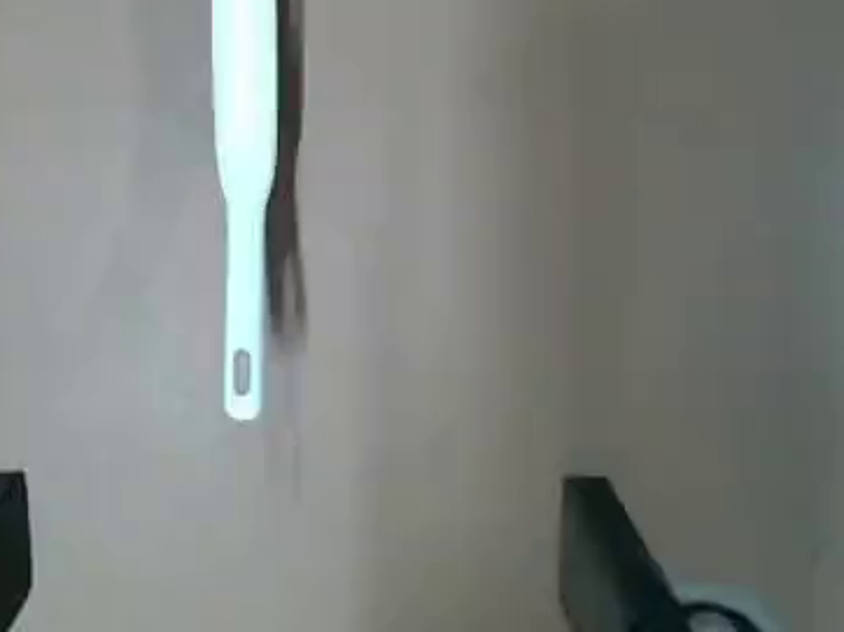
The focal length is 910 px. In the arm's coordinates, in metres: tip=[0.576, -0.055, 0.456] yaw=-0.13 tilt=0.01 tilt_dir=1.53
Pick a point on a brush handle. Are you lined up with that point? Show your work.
Brush handle: at (243, 218)
Going straight down, the gripper lands at: (349, 196)
Error right in the picture ≈ -0.064 m
Error up in the picture ≈ -0.008 m
Picture right, in the arm's axes = (cos(yaw), sin(yaw)) = (cos(-0.13), sin(-0.13)) = (0.992, -0.130)
Picture up, in the arm's axes = (-sin(yaw), cos(yaw)) = (0.130, 0.992)
Move = error right × picture right + error up × picture up = -0.064 × (0.992, -0.130) + (-0.008) × (0.130, 0.992) = (-0.065, 0.000) m
New position = tip + move = (0.576, -0.055) + (-0.065, 0.000) = (0.511, -0.055) m
Length of the move = √((-0.065)² + 0.000²) = 0.065 m
Lined up (within 0.02 m)? 0.065 ≥ 0.02, so no
